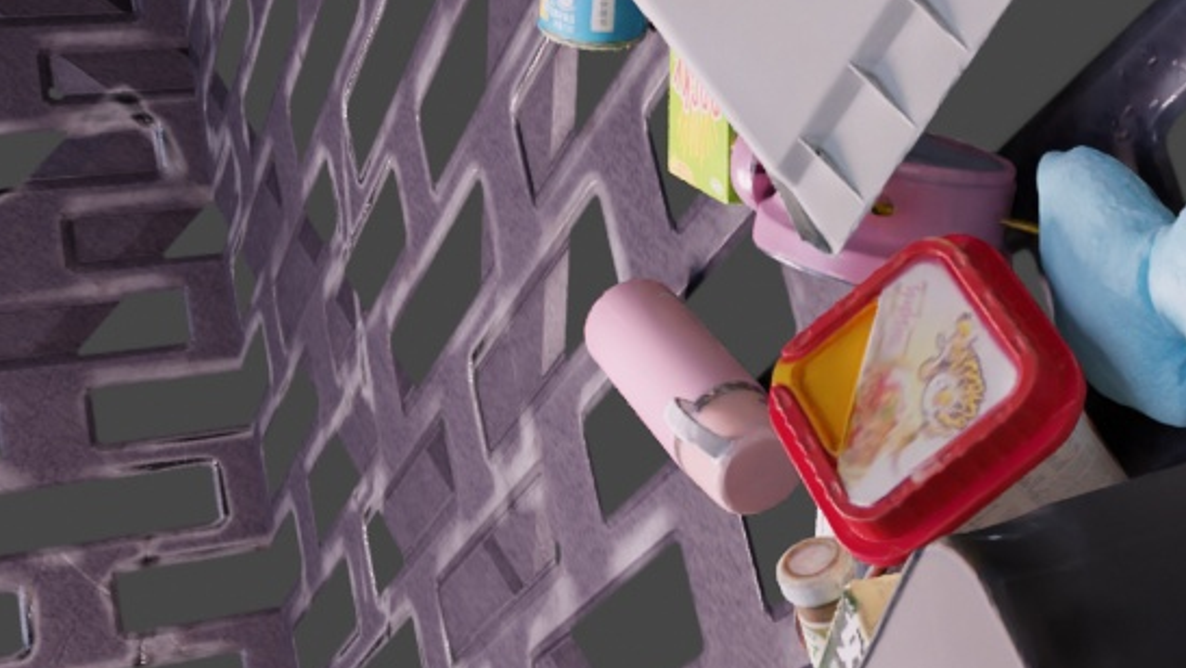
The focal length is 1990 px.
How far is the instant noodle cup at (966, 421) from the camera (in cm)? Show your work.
Opposite edges: (787, 460), (1073, 351)
Real size parallel to the image plane ≈ 12.5 cm
Size in the image = sqrt((1073 - 787)^2 + (460 - 351)^2) = 306 px
Distance = focal length * real size / size in the image = 1990 * 12.5 / 306 = 81.3 cm
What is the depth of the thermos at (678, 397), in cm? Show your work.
Opposite edges: (607, 289), (778, 506)
Real size parallel to the image plane ≈ 16.2 cm
Size in the image = sqrt((778 - 607)^2 + (506 - 289)^2) = 276 px
Distance = focal length * real size / size in the image = 1990 * 16.2 / 276 = 116.8 cm
